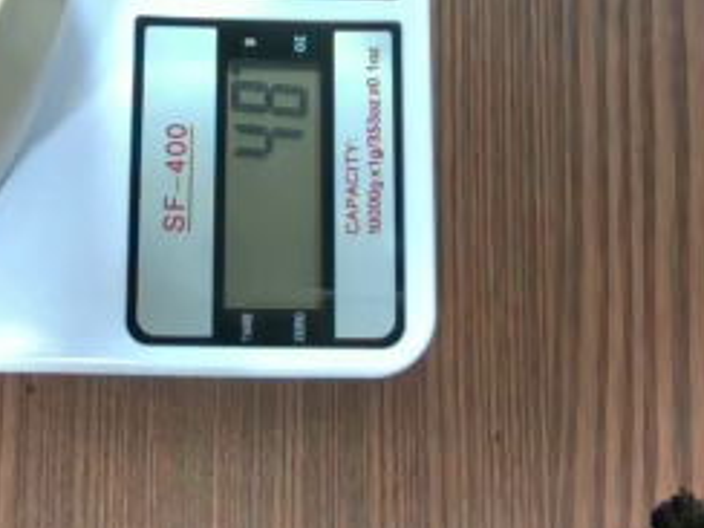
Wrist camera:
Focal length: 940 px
To grasp the display, the gripper must open about 2.0 cm.
The overall length of the display works out to 5.2 cm.
From the viewpoint of this photo, the scale is 19.1 cm away.
